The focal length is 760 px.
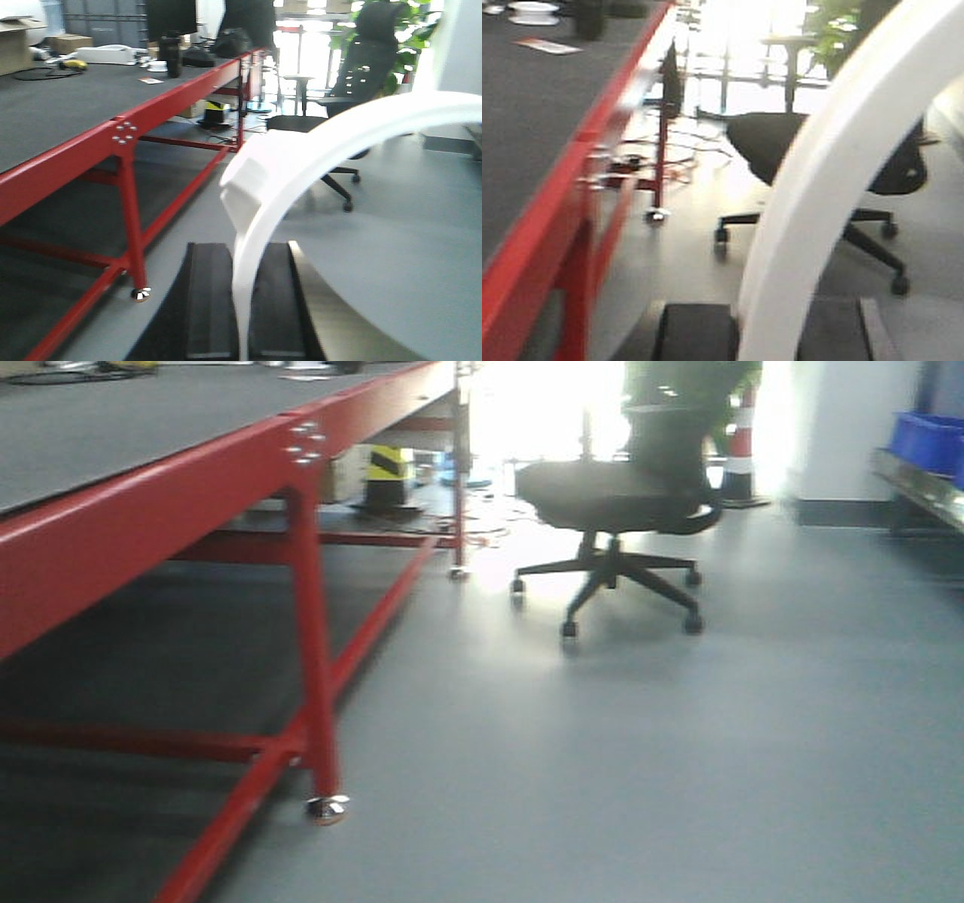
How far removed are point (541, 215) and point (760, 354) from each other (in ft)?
2.740

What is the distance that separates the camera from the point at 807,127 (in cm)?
10.0

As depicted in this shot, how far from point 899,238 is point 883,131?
8.478ft

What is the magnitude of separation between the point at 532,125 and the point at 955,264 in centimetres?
169.5

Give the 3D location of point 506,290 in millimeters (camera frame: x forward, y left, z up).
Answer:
(741, 206, -105)

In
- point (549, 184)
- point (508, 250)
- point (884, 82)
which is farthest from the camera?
point (549, 184)

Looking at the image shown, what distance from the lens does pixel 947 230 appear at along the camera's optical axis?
2686mm

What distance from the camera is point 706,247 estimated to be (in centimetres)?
244.3

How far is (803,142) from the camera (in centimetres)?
9.7

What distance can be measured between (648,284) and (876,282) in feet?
2.261

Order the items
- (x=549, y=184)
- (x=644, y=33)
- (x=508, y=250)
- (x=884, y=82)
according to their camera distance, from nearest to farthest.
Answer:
(x=884, y=82) < (x=508, y=250) < (x=549, y=184) < (x=644, y=33)

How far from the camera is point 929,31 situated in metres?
0.082

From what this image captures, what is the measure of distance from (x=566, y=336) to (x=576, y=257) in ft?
0.494

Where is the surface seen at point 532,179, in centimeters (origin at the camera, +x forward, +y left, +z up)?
(99.1, 24.6, 0.2)

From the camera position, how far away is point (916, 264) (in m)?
2.440

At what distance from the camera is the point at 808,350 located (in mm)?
97

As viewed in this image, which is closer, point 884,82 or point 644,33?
point 884,82

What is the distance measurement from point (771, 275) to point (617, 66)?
57.80 inches

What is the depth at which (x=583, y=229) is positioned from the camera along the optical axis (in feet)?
3.671

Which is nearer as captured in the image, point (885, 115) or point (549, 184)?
point (885, 115)

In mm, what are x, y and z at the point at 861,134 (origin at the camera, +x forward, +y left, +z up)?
(85, -16, 5)

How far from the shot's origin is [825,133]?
89mm
